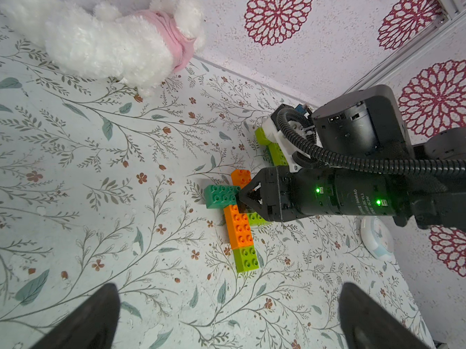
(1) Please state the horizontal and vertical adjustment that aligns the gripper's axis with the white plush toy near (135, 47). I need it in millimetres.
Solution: You'd move 137 mm to the left and 78 mm up.
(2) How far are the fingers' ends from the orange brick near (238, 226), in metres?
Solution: The orange brick near (238, 226) is 0.283 m away.
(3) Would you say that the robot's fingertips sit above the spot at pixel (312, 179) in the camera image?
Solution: No.
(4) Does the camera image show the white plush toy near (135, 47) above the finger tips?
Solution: Yes.
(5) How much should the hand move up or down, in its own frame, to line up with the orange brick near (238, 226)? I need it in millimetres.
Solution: The gripper's vertical error to the orange brick near (238, 226), expressed in its own frame, is 167 mm down.
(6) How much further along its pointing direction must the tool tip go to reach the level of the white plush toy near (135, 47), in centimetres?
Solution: About 29.8 cm, forward only.
